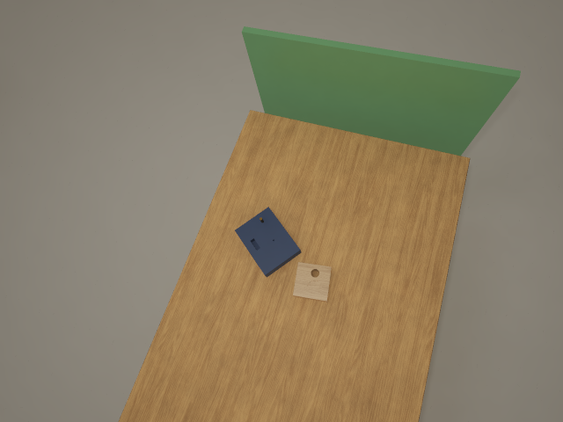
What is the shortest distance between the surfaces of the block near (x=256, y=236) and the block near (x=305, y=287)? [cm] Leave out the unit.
2

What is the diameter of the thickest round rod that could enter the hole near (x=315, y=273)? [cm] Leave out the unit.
2

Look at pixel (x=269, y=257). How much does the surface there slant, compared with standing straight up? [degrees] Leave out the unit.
90

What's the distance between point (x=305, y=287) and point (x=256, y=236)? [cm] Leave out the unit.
20

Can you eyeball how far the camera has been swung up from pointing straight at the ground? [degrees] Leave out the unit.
21

